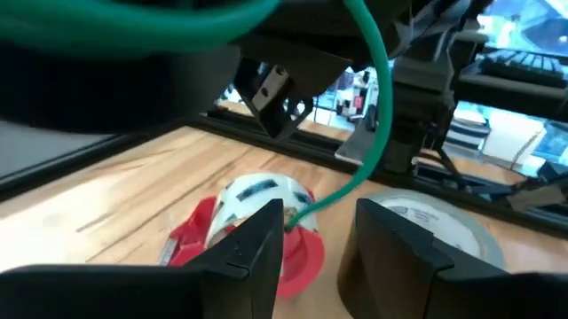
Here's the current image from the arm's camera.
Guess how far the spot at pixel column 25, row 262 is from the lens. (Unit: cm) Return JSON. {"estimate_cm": 23.5}
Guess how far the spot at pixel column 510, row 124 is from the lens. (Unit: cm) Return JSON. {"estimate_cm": 241.1}
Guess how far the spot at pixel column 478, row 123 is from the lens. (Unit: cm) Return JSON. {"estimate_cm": 256.6}
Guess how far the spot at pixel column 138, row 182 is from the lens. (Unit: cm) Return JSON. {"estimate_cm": 35.2}
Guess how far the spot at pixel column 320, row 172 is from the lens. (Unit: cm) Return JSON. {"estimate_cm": 42.3}
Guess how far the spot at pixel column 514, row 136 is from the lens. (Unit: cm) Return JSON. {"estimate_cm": 240.9}
